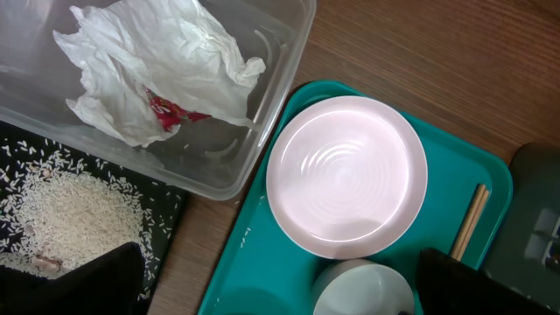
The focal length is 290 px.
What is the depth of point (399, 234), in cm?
33.5
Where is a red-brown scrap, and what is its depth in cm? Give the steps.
Position in the image: (47, 262)
Edges: (31, 259), (58, 269)
Span in pixels = √((58 - 31)² + (269 - 259)²) = 29 px
Physical span ≈ 3.0 cm
Distance = focal length · physical span / span in pixels = 290 · 3.0 / 29 = 30.0 cm
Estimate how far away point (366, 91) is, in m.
0.336
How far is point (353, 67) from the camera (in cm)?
33.2
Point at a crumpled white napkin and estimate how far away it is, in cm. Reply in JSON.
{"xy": [157, 60], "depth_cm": 26.1}
